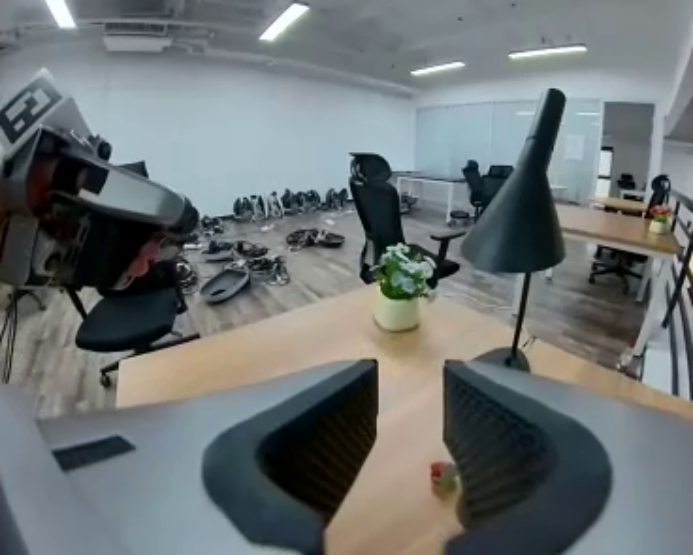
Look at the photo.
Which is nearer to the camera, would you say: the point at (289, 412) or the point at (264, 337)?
the point at (289, 412)
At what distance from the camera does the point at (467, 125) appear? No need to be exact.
about 4.8 m
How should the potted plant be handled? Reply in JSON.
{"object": "potted plant", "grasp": "hold the pot by its sides", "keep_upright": true, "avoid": "squeezing the flowers or leaves"}
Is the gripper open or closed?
The gripper is open, with a gap between its two fingers.
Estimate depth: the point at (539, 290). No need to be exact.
about 2.2 m
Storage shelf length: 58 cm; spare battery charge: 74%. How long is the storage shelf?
The storage shelf is 58 cm long.
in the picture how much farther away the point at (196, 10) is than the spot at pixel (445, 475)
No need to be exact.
about 2.7 m
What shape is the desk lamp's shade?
The lamp's shade is cone-shaped, flaring out toward the bottom.
